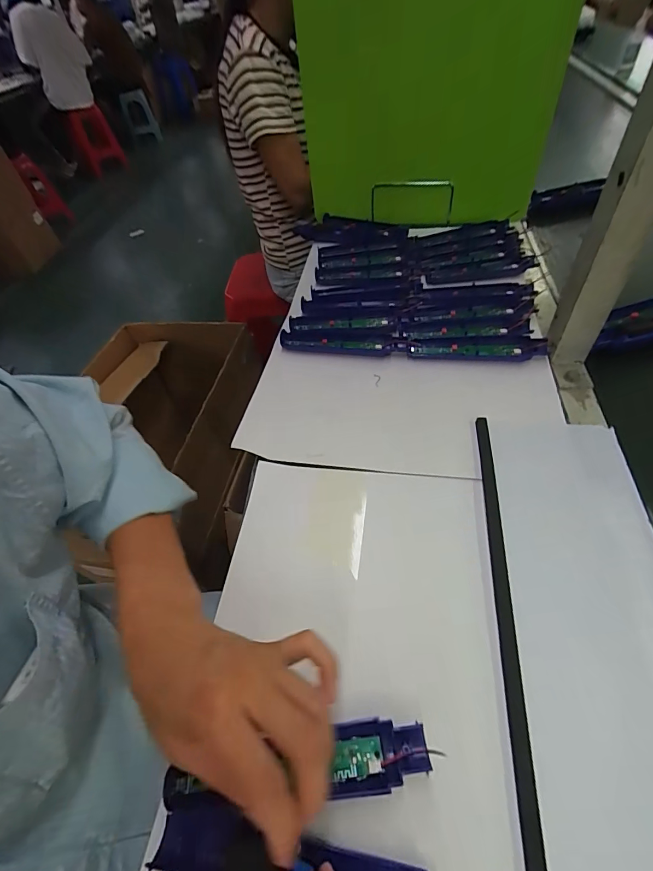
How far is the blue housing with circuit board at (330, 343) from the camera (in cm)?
53.8
